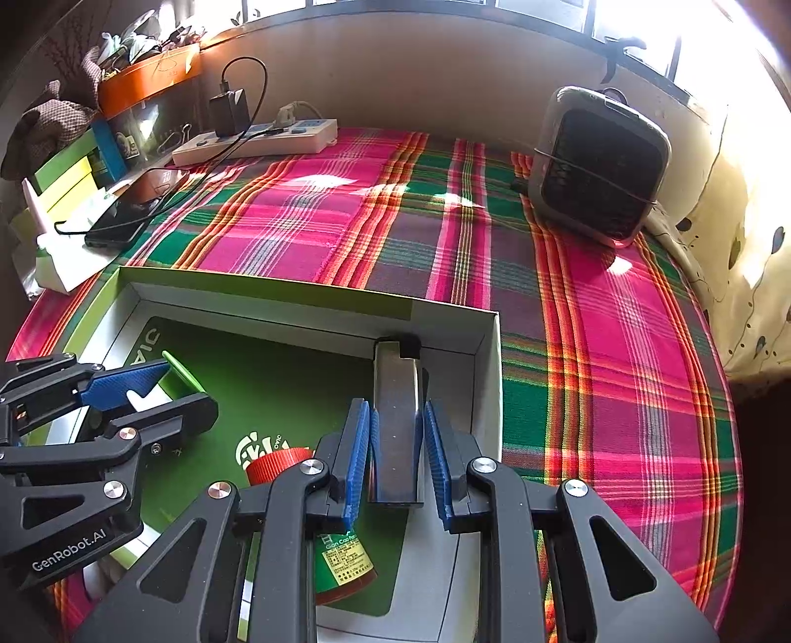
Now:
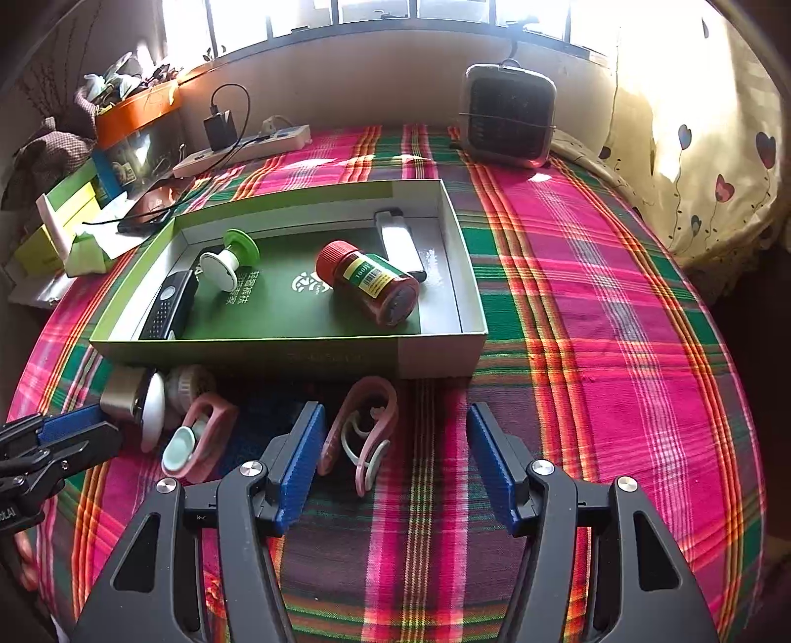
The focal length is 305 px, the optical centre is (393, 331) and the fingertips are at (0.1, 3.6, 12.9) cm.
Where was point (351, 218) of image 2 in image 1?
[341, 331]
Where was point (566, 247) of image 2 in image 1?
[634, 425]
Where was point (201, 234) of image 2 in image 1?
[155, 294]
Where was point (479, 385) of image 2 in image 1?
out of view
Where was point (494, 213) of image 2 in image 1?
[558, 350]
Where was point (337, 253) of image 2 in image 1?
[275, 472]
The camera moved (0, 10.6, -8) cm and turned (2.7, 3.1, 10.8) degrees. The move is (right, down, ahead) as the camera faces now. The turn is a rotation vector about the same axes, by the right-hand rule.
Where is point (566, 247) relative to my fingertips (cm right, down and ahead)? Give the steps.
Match in image 1: (634, 425)
Lens distortion: too large to triangulate
Estimated depth ≈ 21.9 cm
Right of the camera ≈ 14.5 cm
Down from the camera ≈ -7.1 cm
From the fingertips = (right, down, depth) - fingertips = (14.5, -7.1, 21.9) - (0.1, 3.6, 12.9) = (14.4, -10.7, 9.0) cm
Between the fingers? no
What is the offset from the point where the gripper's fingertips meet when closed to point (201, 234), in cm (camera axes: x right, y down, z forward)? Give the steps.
Match in image 1: (155, 294)
Lens distortion: too large to triangulate
Estimated depth ≈ 23.4 cm
Right of the camera ≈ -18.0 cm
Down from the camera ≈ -9.1 cm
From the fingertips = (right, down, depth) - fingertips = (-18.0, -9.1, 23.4) - (0.1, 3.6, 12.9) = (-18.1, -12.7, 10.5) cm
Between the fingers? no
